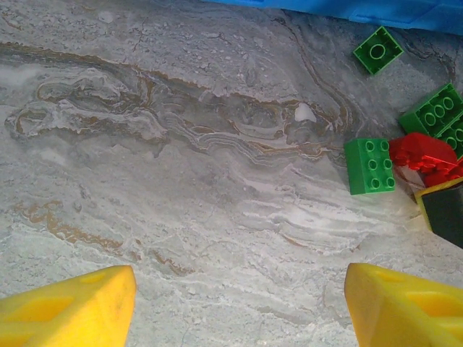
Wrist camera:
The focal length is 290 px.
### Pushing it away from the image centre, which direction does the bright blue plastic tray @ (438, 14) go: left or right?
right

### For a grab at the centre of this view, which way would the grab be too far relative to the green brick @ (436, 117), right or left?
left

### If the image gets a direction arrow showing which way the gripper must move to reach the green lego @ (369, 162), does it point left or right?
right

